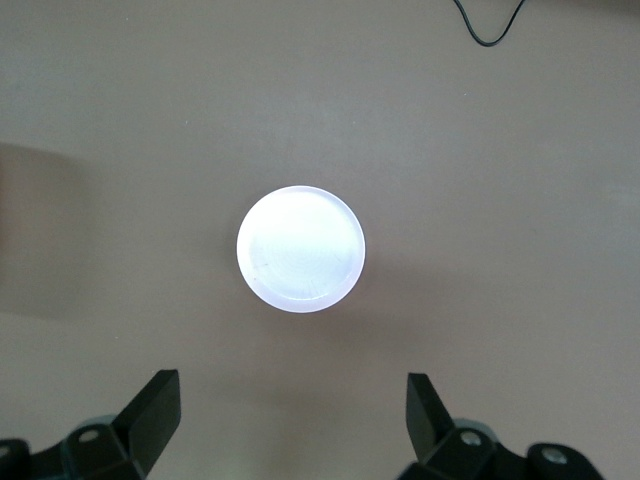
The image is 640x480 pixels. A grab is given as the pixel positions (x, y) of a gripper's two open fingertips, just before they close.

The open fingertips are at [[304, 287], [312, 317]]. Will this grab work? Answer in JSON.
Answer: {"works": true}

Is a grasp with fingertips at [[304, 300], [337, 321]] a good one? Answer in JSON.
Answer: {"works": false, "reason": "finger_hits_object"}

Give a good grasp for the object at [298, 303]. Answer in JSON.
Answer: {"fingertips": [[326, 264], [360, 285]]}

